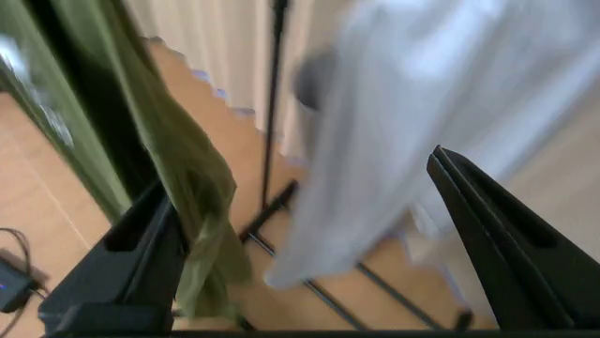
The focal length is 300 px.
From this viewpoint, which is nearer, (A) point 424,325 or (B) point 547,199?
(B) point 547,199

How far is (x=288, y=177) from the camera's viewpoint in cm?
117.2

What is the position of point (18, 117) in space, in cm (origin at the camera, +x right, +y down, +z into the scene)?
(-119.2, -22.8, 125.6)

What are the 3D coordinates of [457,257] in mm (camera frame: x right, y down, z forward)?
(527, 288, 1006)

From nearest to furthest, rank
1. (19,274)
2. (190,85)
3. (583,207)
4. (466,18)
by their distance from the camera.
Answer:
(466,18) < (583,207) < (19,274) < (190,85)

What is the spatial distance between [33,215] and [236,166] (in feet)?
2.398

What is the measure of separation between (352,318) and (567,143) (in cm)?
72.1

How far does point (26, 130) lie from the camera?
48.28 inches

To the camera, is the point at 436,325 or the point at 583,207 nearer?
the point at 583,207

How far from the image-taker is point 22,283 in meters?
0.887

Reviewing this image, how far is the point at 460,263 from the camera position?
3.333ft

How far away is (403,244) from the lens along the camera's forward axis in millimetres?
1078

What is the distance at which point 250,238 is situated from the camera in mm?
1035

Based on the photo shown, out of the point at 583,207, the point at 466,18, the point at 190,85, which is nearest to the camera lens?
the point at 466,18

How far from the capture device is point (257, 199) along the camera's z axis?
110.8 centimetres

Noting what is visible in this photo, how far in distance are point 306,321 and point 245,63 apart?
862mm

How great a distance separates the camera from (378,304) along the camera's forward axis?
38.14 inches

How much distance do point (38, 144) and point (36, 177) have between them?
0.532 feet

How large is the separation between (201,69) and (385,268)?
1028 millimetres

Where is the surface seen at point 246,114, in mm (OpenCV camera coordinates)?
(-228, -244, 1295)

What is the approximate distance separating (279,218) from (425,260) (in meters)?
0.530

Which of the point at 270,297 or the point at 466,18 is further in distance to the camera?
the point at 270,297

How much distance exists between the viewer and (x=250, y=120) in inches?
50.84
